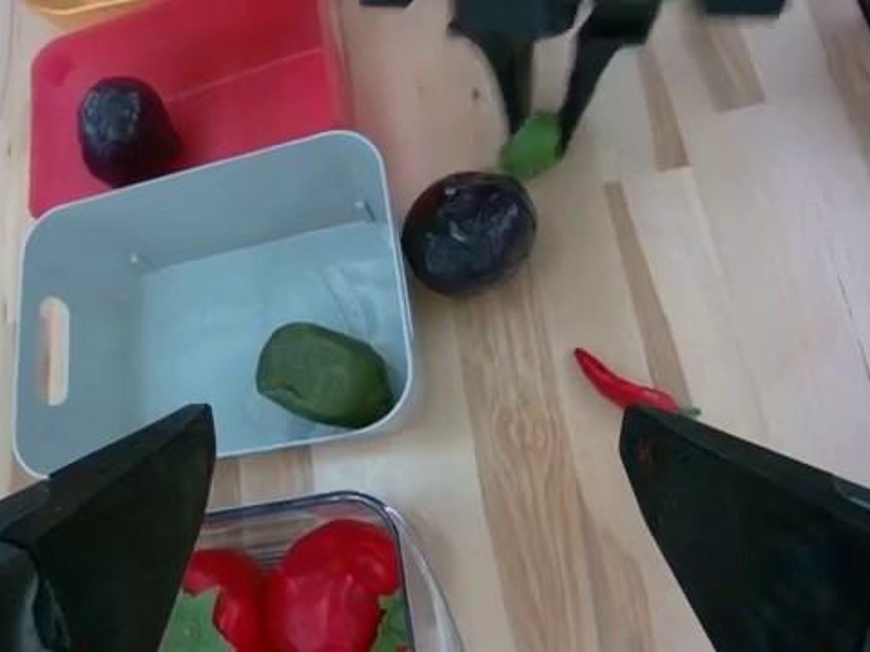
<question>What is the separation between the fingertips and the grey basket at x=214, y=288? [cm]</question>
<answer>27.2 cm</answer>
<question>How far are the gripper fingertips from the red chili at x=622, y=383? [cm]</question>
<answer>20.3 cm</answer>
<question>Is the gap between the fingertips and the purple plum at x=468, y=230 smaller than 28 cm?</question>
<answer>yes</answer>
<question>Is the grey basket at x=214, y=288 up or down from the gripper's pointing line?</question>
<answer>down</answer>
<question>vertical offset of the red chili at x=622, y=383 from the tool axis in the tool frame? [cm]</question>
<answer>6.2 cm down</answer>
